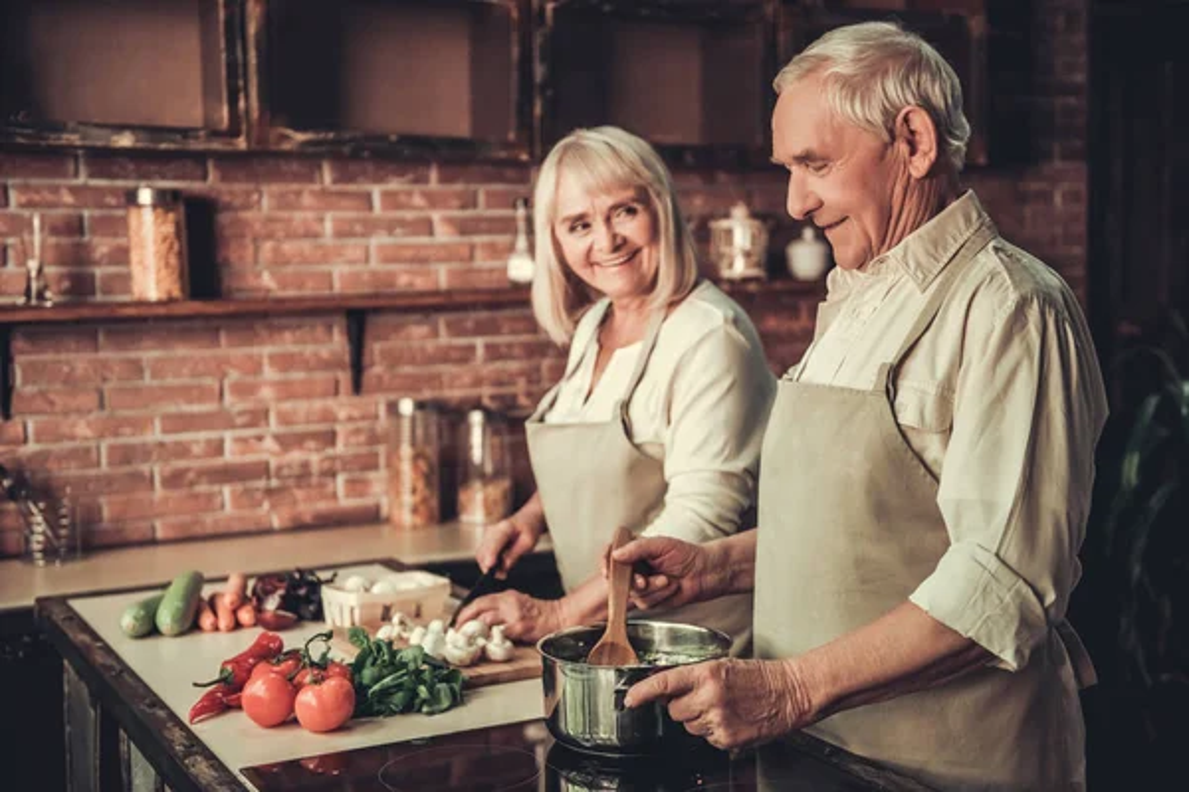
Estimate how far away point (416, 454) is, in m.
3.867
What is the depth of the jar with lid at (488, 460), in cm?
394.1
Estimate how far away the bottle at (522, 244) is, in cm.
400.8
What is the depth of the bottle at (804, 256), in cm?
435.5
